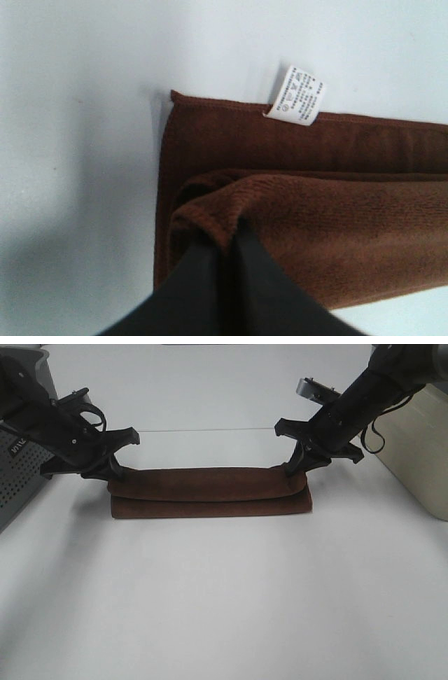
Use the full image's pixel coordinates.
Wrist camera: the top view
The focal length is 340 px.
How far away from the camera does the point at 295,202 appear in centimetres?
14.2

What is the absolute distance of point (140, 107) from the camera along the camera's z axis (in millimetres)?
166

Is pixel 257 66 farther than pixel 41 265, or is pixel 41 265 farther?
pixel 257 66

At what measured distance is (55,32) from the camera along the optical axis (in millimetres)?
153

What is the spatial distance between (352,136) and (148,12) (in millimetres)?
135

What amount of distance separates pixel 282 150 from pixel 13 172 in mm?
129

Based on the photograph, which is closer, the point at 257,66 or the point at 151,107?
the point at 151,107

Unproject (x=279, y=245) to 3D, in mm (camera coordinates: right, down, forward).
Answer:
(22, 37, 138)

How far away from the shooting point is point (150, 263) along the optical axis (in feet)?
0.543

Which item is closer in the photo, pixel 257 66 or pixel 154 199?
pixel 154 199

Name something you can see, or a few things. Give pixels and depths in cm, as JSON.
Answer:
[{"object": "white care label", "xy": [297, 96], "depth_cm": 18.0}]

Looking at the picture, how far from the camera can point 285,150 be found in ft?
0.632

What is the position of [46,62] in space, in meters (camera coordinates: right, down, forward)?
(-0.076, -0.039, 0.151)

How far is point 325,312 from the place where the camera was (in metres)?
0.067

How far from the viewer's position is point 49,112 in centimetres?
15.1

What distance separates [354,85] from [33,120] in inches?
7.03

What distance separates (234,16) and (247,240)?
0.131m

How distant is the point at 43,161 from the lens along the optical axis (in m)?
0.149
